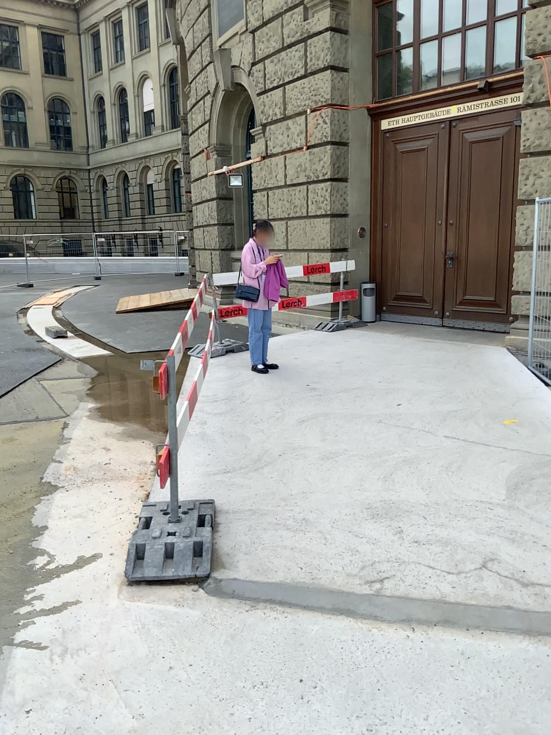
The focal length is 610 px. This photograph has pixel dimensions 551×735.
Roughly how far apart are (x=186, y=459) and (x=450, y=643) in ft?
7.63

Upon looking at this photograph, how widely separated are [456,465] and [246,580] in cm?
187

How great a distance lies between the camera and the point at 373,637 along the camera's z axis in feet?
8.10

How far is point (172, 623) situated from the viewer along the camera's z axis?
2547 millimetres

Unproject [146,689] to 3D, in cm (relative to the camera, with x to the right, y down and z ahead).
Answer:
(-46, 115, 216)

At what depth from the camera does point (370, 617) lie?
2.59m

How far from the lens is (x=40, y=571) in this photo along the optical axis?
2963 mm

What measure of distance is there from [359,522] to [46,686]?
1757 mm

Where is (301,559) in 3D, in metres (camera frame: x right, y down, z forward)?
(0.12, 0.96, 3.00)

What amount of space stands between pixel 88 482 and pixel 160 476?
4.04ft

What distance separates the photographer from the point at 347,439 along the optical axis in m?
4.59

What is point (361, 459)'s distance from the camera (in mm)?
4227

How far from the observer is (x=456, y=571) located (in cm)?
289

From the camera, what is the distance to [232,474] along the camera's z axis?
405 cm

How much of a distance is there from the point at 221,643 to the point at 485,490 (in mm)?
2005

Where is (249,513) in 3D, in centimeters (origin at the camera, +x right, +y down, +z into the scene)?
(-15, 85, 349)

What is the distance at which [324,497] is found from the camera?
369 cm
